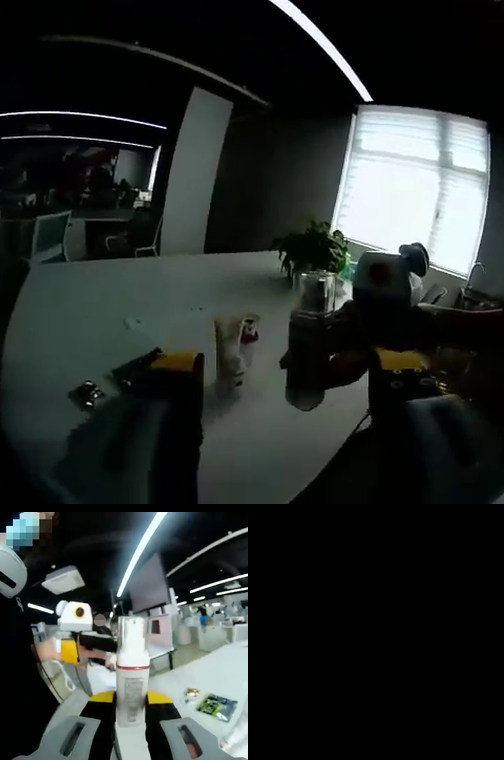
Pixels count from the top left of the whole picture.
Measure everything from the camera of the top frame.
Say the depth of the point at <314, 146>. I need it in metres. Leave out the unit. -> 2.68
Say the depth of the potted plant at <312, 249>. I need it in metres. Leave out the unit. -> 1.07
Say the depth of the point at <445, 195>. I need it in metres. Leave out the unit. -> 1.58
Say the depth of the point at <354, 200>. I need it in metres. Leave out the unit. -> 2.40
Say the depth of the point at <287, 161>. I need it in metres. Leave out the unit. -> 2.99
Say the depth of the point at <276, 138>. I need it in metres. Leave out the unit. -> 3.12
How much distance separates the camera from the point at <292, 260> in metres? Leave out the unit. -> 1.11
